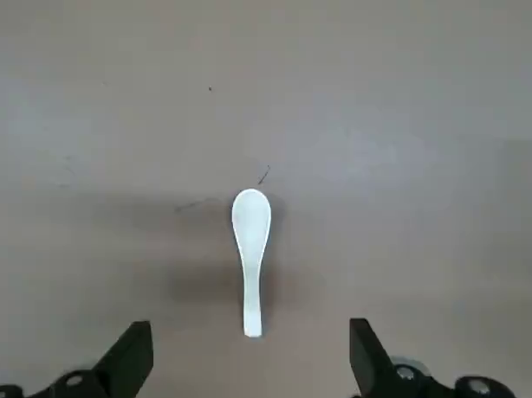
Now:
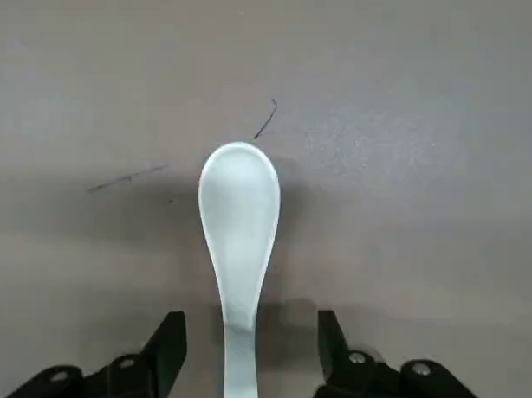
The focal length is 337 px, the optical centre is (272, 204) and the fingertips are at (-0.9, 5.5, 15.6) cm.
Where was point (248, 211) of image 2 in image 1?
[255, 221]
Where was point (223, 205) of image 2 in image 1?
[243, 218]
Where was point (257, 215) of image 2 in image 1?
[260, 223]
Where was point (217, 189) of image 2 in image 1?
[240, 210]
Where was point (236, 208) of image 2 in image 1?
[249, 219]
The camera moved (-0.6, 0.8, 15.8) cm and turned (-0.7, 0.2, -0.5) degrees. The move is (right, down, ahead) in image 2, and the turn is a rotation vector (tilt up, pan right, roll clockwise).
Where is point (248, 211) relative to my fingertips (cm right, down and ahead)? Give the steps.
Same point in image 1: (255, 221)
Lens distortion: small
With the camera's turn undone = (255, 221) rotated by (0.7, -0.2, 0.5) degrees = (254, 217)
Parallax in x = 254 - 248 = 6 px, too small to triangulate
Depth by eye: about 14.6 cm
Right of the camera = (x - centre x) * depth / focal length = (248 - 272) * 14.6 / 337 = -1.0 cm
Down from the camera = (y - centre y) * depth / focal length = (211 - 204) * 14.6 / 337 = 0.3 cm
From the fingertips = (right, down, depth) - fingertips = (-1.0, 0.3, 14.6) - (-0.9, 5.5, 15.6) = (-0.1, -5.2, -1.0) cm
Between the fingers? no
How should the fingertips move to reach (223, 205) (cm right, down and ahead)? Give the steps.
Same point in image 1: (243, 218)
Lens distortion: small
With the camera's turn undone = (243, 218) rotated by (0.7, -0.2, 0.5) degrees = (242, 214)
Parallax in x = 242 - 223 = 19 px
Pixels from centre = 242 - 272 = -30 px
Depth = (focal length * move right - pixels from centre * move ahead) / parallax = (337 * (-0.6) - (-30) * 15.8) / 19 = (-202.2 - (-474)) / 19 = 271.8 / 19 = 14.3 cm
Right of the camera = (x - centre x) * depth / focal length = (223 - 272) * 14.3 / 337 = -2.1 cm
Down from the camera = (y - centre y) * depth / focal length = (205 - 204) * 14.3 / 337 = 0.0 cm
From the fingertips = (right, down, depth) - fingertips = (-2.1, 0.0, 14.3) - (-0.9, 5.5, 15.6) = (-1.2, -5.5, -1.3) cm
Between the fingers? no
